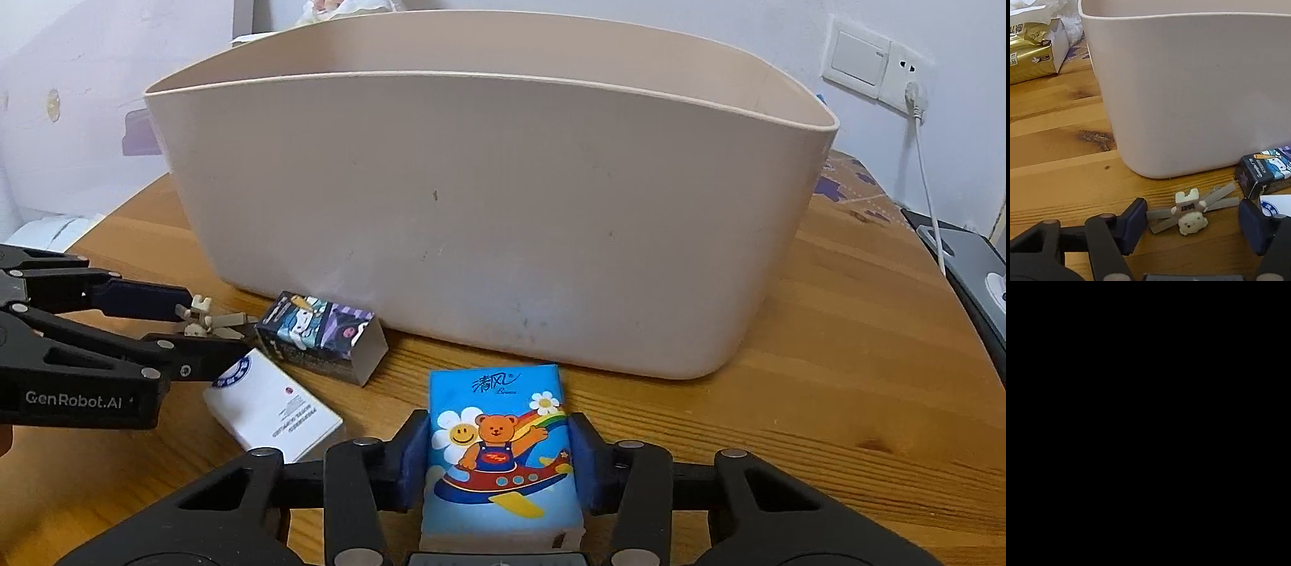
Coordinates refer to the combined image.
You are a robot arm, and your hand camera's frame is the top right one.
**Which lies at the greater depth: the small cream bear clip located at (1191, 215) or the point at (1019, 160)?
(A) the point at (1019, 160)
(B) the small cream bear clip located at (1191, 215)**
(A) the point at (1019, 160)

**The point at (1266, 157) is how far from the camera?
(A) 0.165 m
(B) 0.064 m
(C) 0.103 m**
(A) 0.165 m

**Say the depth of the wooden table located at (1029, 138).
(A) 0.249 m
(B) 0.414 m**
(A) 0.249 m

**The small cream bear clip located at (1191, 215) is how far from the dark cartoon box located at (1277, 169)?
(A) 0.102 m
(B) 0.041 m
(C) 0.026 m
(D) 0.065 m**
(D) 0.065 m

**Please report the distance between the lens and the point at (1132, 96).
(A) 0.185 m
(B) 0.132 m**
(B) 0.132 m

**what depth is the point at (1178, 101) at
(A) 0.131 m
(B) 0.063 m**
(A) 0.131 m

